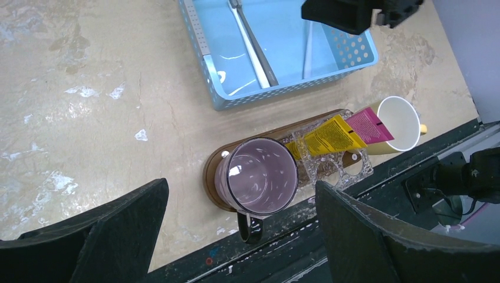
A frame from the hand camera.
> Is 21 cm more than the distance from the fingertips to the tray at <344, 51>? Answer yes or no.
no
